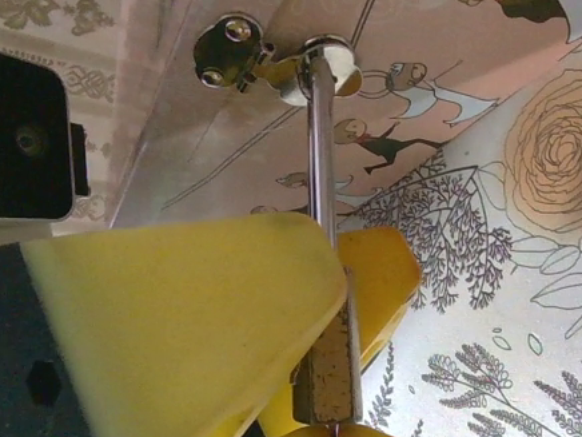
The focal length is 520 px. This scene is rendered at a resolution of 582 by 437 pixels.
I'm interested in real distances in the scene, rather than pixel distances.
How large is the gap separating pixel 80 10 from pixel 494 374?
608mm

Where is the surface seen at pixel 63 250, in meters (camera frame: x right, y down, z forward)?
(-0.029, 0.004, 0.067)

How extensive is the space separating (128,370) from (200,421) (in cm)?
1.1

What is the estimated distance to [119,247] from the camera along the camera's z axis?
0.069 meters

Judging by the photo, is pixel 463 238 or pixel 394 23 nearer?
pixel 394 23

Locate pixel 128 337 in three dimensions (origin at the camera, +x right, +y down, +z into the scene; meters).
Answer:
(-0.020, 0.015, 0.065)

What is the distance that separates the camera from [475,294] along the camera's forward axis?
13.9 cm

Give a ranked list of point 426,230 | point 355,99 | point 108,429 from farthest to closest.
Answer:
1. point 426,230
2. point 355,99
3. point 108,429

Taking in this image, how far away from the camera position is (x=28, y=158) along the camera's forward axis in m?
0.138

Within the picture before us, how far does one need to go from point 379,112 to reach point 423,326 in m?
0.066

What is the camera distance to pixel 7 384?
0.067 meters

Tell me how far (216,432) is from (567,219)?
93mm

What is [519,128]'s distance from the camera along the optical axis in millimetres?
134

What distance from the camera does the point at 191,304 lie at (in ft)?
0.224

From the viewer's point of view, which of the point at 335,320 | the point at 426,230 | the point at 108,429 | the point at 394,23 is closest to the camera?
the point at 108,429

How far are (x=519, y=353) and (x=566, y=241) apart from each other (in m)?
0.030

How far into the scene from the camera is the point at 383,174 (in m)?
0.175

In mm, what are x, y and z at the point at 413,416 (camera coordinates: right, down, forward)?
(38, 61, 155)

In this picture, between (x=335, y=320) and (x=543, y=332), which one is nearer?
(x=335, y=320)

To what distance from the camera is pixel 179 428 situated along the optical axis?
62 millimetres

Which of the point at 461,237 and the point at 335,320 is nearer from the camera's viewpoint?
the point at 335,320

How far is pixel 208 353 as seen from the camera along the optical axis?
0.218ft

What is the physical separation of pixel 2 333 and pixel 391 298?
0.246 ft
